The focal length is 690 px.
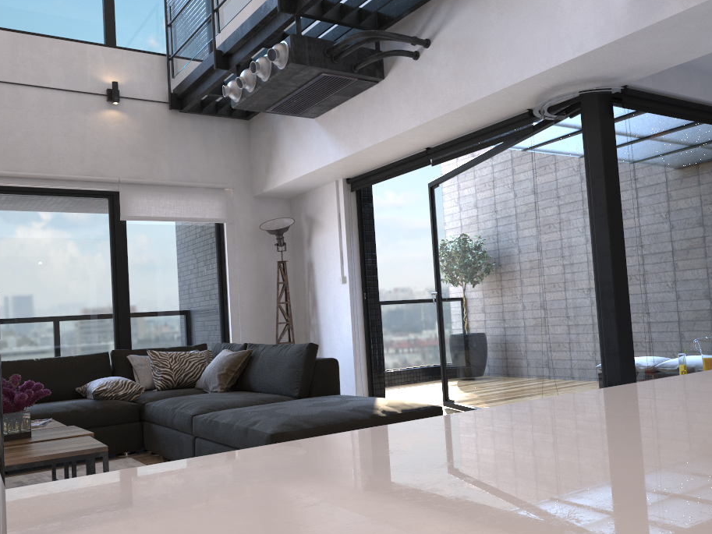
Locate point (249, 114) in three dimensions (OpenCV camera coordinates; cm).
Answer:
(-101, -144, 658)

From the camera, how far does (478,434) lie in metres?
0.62

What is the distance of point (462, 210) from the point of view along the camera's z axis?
577cm

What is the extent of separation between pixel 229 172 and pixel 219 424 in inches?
137

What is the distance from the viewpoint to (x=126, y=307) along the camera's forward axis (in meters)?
5.95

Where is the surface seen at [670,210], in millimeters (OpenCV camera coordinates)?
(1958, -355, 4291)

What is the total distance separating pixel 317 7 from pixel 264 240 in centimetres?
265

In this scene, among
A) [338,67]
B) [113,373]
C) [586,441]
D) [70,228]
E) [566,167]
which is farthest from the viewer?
[70,228]

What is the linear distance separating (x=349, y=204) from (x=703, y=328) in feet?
9.78

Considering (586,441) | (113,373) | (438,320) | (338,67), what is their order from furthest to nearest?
(438,320) > (113,373) > (338,67) > (586,441)

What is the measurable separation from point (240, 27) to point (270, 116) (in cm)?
131

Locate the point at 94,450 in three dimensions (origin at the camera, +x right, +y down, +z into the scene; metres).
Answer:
(-1.08, 0.76, 2.87)

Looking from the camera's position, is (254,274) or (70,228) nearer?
(70,228)

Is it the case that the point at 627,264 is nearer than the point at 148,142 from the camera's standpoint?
Yes

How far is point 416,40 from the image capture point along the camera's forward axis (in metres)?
4.35

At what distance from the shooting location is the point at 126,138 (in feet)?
19.9

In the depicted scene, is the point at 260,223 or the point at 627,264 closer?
the point at 627,264

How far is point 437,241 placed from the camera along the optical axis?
629 centimetres

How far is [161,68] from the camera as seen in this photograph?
20.6ft

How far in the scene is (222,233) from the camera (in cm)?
650

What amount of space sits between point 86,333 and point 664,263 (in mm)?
4458

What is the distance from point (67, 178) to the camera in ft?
18.7

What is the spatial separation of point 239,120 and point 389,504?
6533 millimetres
